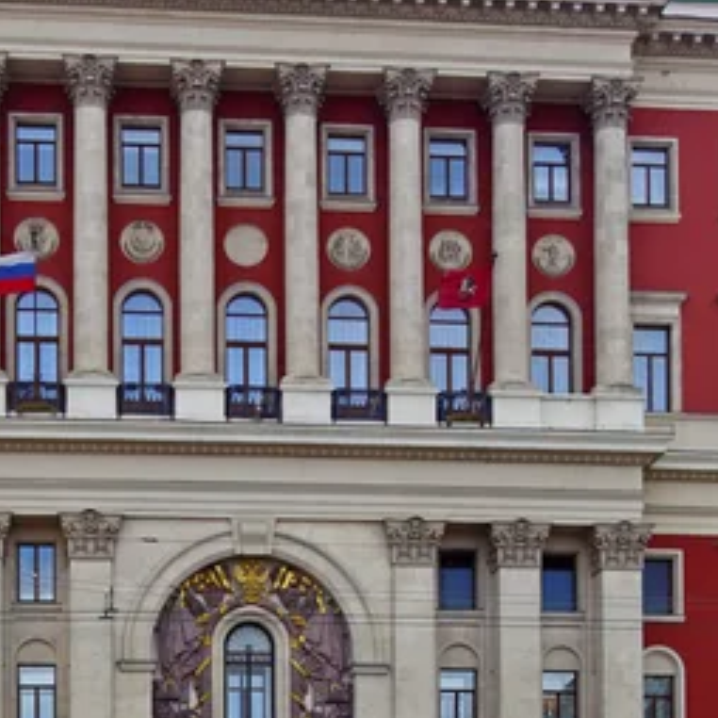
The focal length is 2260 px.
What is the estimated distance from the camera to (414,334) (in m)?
59.6

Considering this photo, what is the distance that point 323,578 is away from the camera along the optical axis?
5858 centimetres

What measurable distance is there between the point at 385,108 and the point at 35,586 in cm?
1592

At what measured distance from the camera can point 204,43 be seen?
196 feet

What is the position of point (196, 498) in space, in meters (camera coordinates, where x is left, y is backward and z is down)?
(4.20, -58.21, 3.61)

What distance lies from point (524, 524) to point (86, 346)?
12.3m

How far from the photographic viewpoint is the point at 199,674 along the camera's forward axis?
57.9 m

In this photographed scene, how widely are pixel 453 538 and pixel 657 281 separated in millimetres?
9320

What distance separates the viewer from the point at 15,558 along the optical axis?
190ft

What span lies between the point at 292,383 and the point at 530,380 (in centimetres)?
658

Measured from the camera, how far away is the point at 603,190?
61.6 meters

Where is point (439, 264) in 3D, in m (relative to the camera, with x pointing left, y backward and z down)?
(-2.15, -61.36, -2.53)

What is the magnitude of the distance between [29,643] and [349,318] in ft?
40.1

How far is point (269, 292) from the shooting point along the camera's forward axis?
60.3 metres

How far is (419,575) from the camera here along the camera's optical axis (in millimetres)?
58899

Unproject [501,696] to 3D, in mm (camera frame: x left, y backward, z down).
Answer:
(-3734, -58796, 8805)

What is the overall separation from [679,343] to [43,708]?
19973mm

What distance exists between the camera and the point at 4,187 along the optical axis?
59.5 meters
